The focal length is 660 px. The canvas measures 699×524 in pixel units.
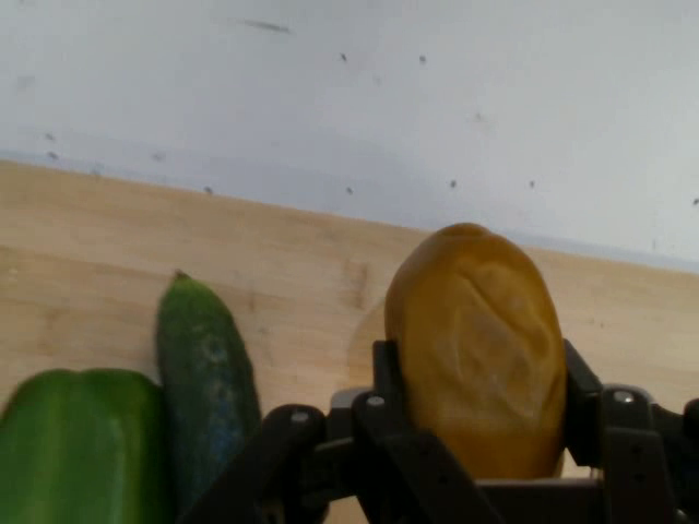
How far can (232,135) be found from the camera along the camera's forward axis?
36.0 centimetres

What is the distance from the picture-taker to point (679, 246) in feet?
1.069

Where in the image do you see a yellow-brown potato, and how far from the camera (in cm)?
(476, 338), 15.3 cm

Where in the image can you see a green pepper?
(75,448)

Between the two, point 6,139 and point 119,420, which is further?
point 6,139

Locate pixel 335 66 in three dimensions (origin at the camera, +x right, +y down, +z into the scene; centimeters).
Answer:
(-0.8, -10.8, 36.6)

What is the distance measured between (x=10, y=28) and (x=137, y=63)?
8.3cm

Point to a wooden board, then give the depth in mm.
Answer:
[273,262], 319 mm

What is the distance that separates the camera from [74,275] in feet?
1.061

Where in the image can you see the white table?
(437, 98)

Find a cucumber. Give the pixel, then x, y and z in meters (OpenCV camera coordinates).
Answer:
(202,372), at (-0.059, 0.044, 0.263)

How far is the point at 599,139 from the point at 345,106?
13.3 cm

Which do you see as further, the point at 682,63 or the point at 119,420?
the point at 682,63

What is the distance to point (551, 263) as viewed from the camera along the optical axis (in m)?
0.311

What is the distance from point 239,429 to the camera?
25.9 centimetres

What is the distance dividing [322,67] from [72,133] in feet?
0.468

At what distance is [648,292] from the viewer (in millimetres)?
304

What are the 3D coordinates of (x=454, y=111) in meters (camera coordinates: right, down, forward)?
(0.056, -0.080, 0.353)

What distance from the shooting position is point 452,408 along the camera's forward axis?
0.487 ft

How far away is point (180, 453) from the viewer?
255mm

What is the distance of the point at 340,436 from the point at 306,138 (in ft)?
0.792

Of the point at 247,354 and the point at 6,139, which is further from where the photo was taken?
the point at 6,139
